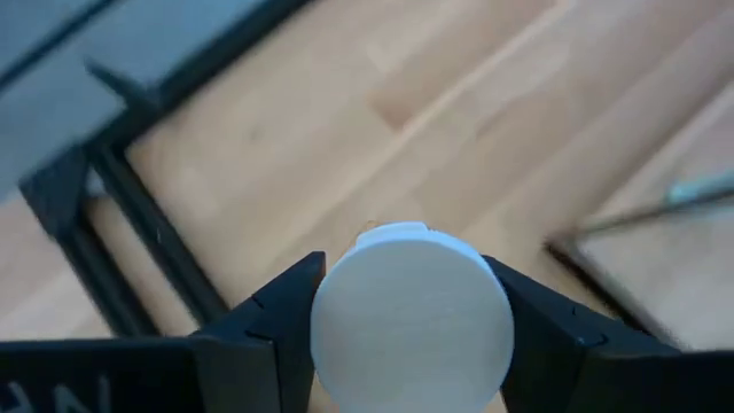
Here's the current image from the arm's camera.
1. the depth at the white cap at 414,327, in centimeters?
8.2
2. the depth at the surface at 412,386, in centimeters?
8.3
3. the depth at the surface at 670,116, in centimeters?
28.6
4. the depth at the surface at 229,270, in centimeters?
29.7
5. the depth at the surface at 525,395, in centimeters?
7.4
